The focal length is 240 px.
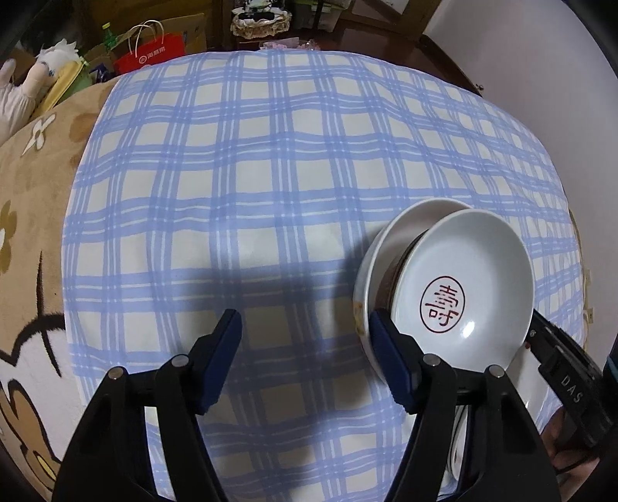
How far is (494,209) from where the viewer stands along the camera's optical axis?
207mm

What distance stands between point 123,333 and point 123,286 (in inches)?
1.39

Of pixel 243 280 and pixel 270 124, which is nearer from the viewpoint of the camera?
pixel 243 280

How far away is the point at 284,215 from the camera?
6.88 inches

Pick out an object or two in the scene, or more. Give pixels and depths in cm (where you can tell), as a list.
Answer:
- red paper bag (154, 50)
- red seal character (457, 287): 14.2 cm
- blue-and-white checked cloth (250, 185): 17.7 cm
- brown flowered blanket (35, 162)

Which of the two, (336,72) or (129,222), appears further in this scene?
(336,72)

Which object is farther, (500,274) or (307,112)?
(307,112)

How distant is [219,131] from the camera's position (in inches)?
7.40

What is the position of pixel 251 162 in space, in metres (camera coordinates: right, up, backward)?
(-0.044, 0.072, -0.182)

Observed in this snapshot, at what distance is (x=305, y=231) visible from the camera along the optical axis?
17.3 centimetres

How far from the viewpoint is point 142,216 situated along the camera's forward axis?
0.491 feet

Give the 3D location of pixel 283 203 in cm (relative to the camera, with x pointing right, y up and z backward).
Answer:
(-1.7, 3.6, -17.7)

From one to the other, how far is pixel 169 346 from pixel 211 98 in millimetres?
231

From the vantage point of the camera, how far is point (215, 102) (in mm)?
194

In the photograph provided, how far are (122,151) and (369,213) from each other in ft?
0.756

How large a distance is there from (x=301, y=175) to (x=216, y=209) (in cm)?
7.2

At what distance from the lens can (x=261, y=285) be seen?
0.159 metres

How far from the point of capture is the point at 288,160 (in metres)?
0.186
